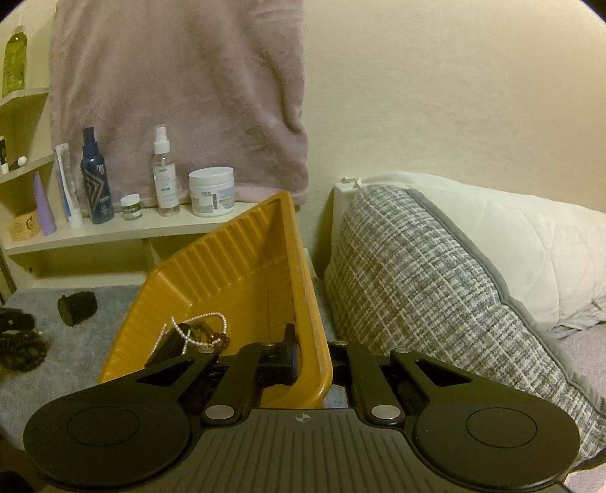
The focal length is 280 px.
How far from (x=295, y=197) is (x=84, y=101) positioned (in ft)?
1.280

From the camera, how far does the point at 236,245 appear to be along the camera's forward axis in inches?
12.37

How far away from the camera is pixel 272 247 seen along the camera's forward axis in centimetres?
31.6

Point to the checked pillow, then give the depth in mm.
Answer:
(424, 303), 215 mm

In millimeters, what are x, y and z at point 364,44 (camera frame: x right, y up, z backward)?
(101, 356, -356)

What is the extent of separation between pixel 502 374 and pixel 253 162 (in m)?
0.391

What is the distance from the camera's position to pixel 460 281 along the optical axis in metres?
0.208

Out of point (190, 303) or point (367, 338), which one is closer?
point (367, 338)

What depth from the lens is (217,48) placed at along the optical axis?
295 mm

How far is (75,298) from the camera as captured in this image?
30.8cm

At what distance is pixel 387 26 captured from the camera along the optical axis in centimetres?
33.9

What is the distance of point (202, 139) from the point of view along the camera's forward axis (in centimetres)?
36.5

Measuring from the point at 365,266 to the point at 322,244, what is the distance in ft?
0.809

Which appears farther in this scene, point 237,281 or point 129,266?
point 129,266

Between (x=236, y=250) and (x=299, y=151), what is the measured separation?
0.591 ft

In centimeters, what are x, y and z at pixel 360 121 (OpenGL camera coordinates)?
(9.7, 23.5, -42.6)

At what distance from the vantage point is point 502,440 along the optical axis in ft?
0.124

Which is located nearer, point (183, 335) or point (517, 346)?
point (517, 346)
